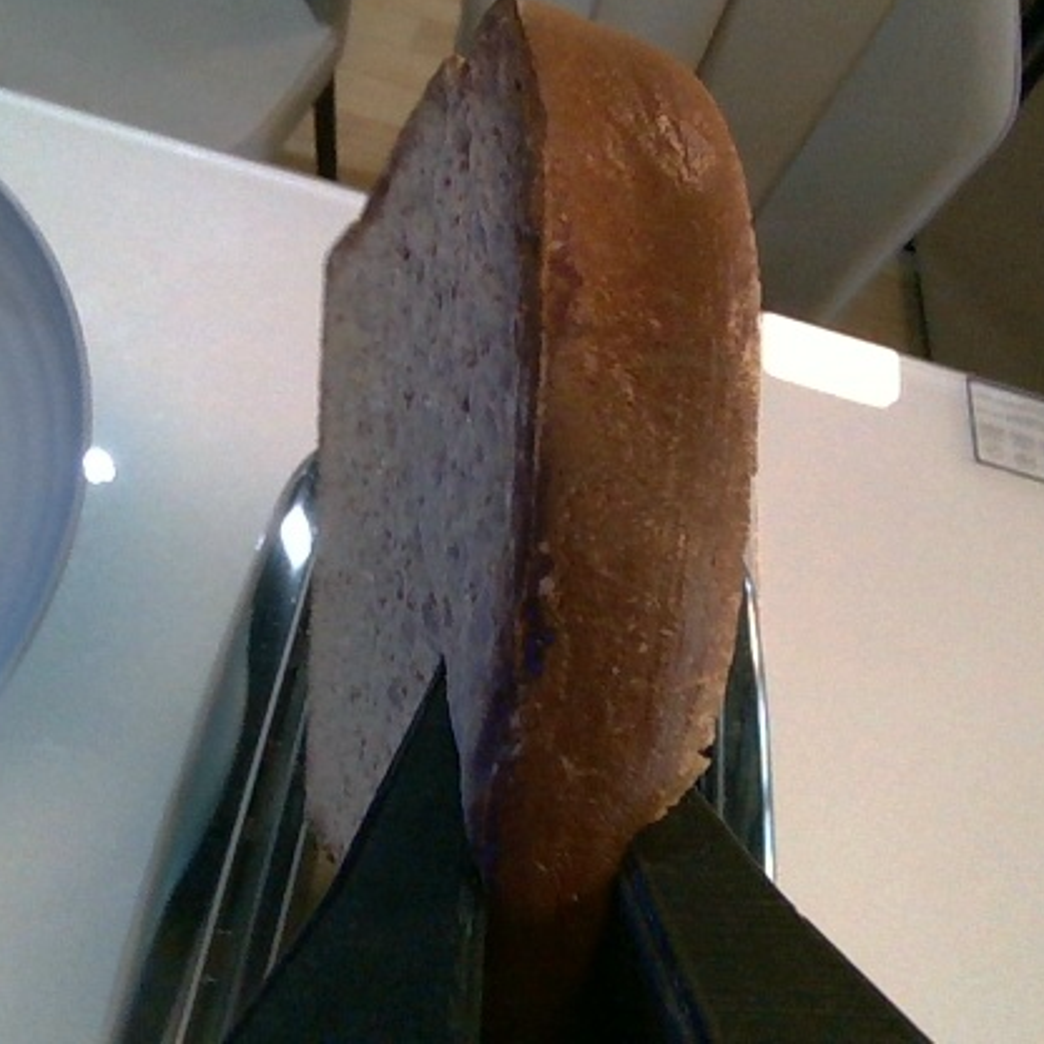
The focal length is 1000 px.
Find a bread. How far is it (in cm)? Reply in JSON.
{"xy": [538, 442], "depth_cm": 7.1}
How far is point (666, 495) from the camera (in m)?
0.07
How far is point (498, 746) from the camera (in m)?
0.07
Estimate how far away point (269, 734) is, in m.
0.25
